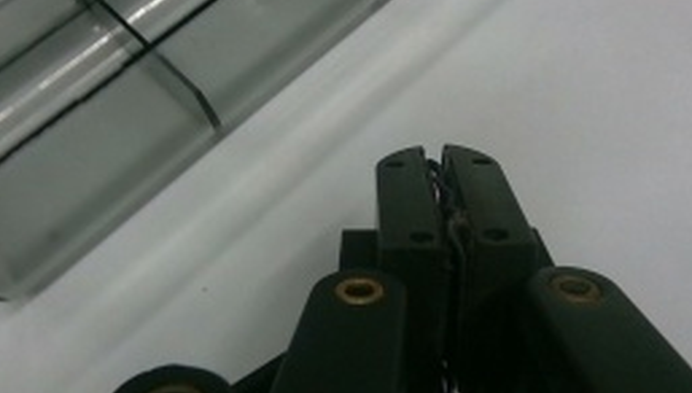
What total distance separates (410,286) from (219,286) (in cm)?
7.7

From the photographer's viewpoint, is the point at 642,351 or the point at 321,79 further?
the point at 321,79

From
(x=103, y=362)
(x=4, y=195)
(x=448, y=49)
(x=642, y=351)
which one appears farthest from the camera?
(x=448, y=49)

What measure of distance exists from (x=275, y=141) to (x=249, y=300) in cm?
4.2

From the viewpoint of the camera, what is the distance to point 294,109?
6.23 inches

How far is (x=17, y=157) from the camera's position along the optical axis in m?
0.107

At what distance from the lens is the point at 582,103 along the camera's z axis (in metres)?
0.147

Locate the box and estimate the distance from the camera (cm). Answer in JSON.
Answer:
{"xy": [76, 57], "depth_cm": 16.6}

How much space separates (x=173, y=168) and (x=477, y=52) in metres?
0.086

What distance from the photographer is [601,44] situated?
154mm

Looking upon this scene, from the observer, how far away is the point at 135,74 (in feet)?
0.373

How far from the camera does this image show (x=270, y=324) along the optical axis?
0.136 metres

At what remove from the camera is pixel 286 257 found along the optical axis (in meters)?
0.142

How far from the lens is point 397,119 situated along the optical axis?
153mm

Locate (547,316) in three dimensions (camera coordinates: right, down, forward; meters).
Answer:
(0.023, 0.014, 0.066)

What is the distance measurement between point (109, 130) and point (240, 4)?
0.122ft

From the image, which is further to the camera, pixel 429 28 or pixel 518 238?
pixel 429 28

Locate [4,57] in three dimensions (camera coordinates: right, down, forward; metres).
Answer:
(-0.092, -0.038, 0.161)
